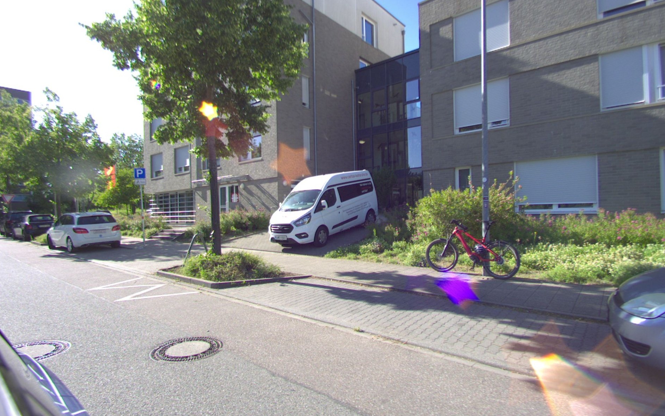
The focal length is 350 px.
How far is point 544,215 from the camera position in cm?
1108

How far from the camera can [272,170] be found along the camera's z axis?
59.1 ft

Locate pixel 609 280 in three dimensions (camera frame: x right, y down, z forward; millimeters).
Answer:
(5170, 1317, 6620)

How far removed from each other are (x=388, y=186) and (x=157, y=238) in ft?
39.9

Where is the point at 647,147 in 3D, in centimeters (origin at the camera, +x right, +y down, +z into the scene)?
(926, -172, 1043)

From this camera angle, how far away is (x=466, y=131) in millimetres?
14003

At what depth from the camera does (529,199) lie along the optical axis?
1252 cm

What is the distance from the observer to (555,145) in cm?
1187

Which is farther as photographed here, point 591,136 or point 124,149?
point 124,149

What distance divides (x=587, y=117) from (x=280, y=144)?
12.7 meters

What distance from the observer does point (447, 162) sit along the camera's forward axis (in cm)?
1420

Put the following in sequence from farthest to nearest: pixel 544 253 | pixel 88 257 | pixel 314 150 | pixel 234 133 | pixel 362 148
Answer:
pixel 362 148 → pixel 314 150 → pixel 88 257 → pixel 234 133 → pixel 544 253

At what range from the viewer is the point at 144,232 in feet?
62.7

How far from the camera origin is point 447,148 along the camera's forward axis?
14.2 metres

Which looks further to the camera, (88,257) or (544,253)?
(88,257)

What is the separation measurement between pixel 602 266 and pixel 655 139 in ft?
20.0

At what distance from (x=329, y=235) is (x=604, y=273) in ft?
24.9

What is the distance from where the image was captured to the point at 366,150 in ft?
79.2

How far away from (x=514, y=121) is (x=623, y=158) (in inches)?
132

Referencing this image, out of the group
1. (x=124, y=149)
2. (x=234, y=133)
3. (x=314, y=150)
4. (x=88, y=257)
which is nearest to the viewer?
(x=234, y=133)

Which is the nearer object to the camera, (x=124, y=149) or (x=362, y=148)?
(x=362, y=148)

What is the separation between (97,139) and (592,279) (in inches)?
807

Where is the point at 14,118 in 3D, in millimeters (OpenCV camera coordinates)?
(-15574, -4260, 16931)
